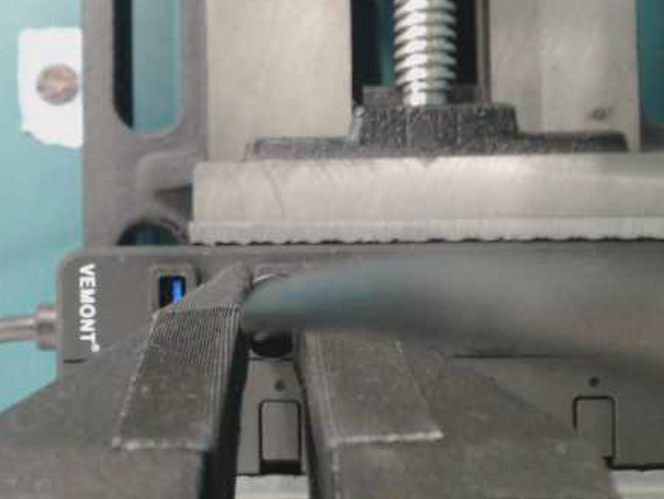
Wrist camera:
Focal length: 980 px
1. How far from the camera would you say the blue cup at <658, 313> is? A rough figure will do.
I don't see a blue cup.
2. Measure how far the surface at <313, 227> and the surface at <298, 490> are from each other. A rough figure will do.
52 millimetres
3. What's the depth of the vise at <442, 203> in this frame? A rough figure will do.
197 millimetres
